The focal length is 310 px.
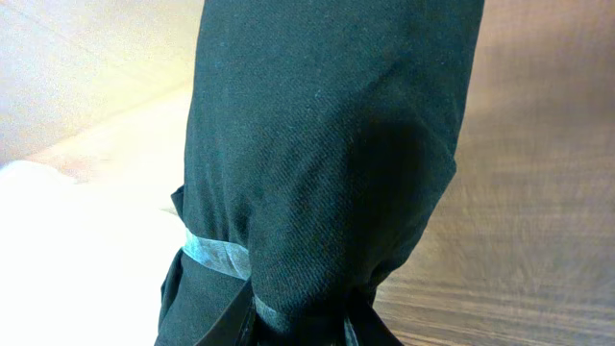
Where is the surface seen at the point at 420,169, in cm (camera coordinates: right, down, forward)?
(3.0, -0.1, 8.0)

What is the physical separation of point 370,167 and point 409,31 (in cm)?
3.7

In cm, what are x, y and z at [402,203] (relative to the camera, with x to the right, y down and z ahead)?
(2.5, 0.8, 7.9)

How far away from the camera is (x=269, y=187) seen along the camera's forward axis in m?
0.077

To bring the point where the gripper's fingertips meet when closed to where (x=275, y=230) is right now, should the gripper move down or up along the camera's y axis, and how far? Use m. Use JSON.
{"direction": "up", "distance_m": 0.021}

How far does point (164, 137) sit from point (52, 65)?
0.146 meters

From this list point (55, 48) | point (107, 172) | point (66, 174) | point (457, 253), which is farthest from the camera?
point (66, 174)

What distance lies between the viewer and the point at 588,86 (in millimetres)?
157

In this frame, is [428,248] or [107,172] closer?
[428,248]

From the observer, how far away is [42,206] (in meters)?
0.490

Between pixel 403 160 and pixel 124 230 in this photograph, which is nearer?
pixel 403 160

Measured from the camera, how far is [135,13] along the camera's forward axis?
0.876 ft

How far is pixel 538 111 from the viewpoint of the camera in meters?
0.166

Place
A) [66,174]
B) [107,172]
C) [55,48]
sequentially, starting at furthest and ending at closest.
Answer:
[66,174]
[107,172]
[55,48]

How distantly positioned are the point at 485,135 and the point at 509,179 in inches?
1.11

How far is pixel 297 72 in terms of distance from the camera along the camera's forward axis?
8.1 centimetres

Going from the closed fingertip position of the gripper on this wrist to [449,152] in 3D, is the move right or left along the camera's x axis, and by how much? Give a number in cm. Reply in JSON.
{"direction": "right", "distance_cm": 4.1}

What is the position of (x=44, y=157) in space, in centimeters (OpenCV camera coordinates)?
(-45.7, -2.6, 54.2)

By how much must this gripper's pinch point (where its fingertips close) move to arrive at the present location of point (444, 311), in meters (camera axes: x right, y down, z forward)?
(0.075, 0.041, 0.072)

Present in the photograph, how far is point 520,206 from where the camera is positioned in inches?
6.30

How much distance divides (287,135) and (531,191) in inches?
5.83

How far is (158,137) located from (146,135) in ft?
0.087

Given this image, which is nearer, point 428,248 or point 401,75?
point 401,75

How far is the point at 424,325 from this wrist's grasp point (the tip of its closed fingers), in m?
0.112

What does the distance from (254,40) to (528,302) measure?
0.170 m

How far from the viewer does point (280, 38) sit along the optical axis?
3.48 inches

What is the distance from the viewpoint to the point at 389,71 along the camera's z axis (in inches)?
2.98
